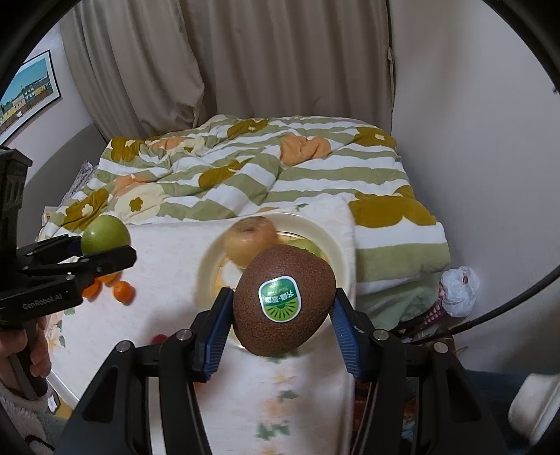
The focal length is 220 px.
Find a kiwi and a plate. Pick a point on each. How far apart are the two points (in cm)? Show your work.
Kiwi: pixel (283, 303), depth ≈ 9.2 cm
Plate: pixel (333, 244), depth ≈ 27.7 cm
Gap across the image ≈ 7.1 cm
Depth gap = 27.7 - 9.2 = 18.5 cm
Distance = sqrt(gap across the image^2 + depth gap^2) = sqrt(7.1^2 + 18.5^2) = 19.8 cm
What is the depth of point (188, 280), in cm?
30.5
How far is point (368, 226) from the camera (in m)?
0.46
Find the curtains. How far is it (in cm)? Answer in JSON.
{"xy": [245, 67], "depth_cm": 97.6}
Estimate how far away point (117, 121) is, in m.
1.10
